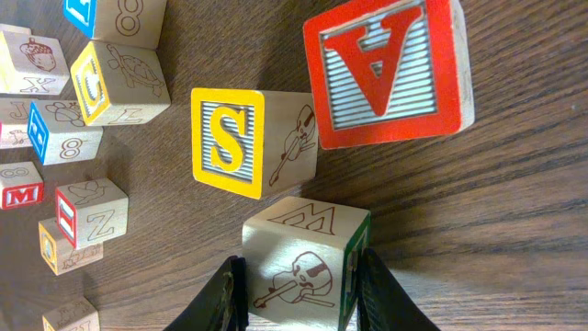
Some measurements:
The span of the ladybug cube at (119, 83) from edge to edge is 4 cm.
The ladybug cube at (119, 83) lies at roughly 13 cm from the camera.
